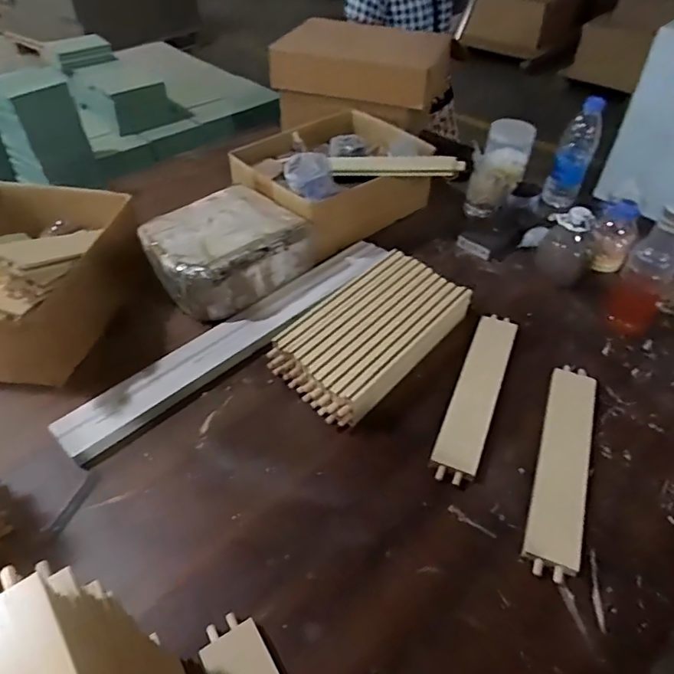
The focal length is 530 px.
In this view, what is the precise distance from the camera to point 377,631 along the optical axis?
1.731 ft

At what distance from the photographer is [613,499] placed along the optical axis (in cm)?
61.5

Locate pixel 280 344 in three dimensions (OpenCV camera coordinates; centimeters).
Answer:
(-7.7, 1.0, 72.4)

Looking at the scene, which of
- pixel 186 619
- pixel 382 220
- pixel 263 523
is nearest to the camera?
pixel 186 619

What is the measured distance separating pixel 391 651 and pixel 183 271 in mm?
544

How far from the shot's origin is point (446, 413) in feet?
2.25

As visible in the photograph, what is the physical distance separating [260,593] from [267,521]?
0.254 feet

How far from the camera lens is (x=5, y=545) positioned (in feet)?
1.85

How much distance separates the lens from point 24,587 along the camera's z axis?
1.019 feet

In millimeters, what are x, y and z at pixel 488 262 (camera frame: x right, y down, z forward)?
(263, -130, 919)

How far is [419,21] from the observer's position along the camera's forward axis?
5.065 feet

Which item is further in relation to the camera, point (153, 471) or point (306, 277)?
point (306, 277)

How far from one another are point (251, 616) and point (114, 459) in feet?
0.86

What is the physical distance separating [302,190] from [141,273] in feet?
0.95

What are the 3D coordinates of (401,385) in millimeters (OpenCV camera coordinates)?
(87, 65, 711)

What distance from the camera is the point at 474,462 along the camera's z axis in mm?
638

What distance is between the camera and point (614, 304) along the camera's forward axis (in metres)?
0.80

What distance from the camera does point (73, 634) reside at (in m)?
0.33

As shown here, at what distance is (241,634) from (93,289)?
1.678ft

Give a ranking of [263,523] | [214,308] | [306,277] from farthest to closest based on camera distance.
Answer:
[306,277]
[214,308]
[263,523]

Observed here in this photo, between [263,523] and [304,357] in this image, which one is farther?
[304,357]

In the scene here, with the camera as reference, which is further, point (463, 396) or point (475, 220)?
point (475, 220)

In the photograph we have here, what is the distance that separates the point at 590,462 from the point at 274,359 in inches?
16.58
